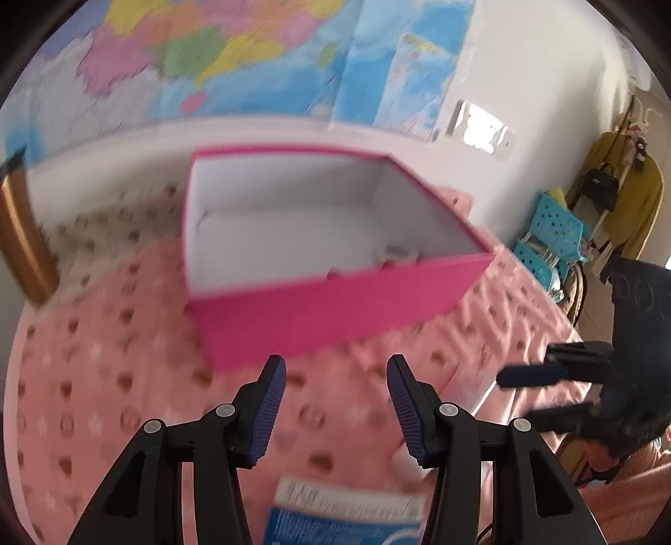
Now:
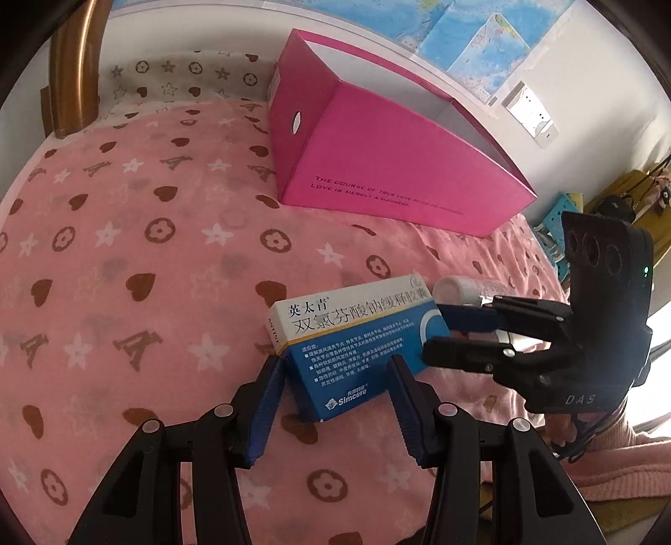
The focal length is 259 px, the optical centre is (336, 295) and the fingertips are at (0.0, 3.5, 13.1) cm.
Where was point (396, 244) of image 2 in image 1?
[329, 385]
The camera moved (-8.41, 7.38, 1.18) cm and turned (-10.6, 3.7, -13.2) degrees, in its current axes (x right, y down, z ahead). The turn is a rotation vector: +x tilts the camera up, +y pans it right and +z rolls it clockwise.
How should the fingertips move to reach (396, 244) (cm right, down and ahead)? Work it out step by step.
Match in image 1: (329, 385)
Lens distortion: small
Corrected for the turn = (329, 385) rotated by (10.6, -3.7, 13.2) degrees = (299, 329)
Parallax in x = 299 − 396 = -97 px
Pixels from centre = 299 − 336 = -37 px
Depth = (focal length × move right − pixels from centre × move ahead) ÷ parallax = (259 × (-8.41) − (-37) × 1.18) ÷ (-97) = (-2178.19 − (-43.66)) ÷ (-97) = -2134.53 ÷ (-97) = 22.0 cm
Right of the camera ≈ 5.3 cm
Down from the camera ≈ -4.5 cm
From the fingertips = (right, down, depth) − fingertips = (5.3, -4.5, 22.0) − (0.0, 3.5, 13.1) = (5.3, -8.0, 8.9) cm
Is that point where the fingertips would close? no
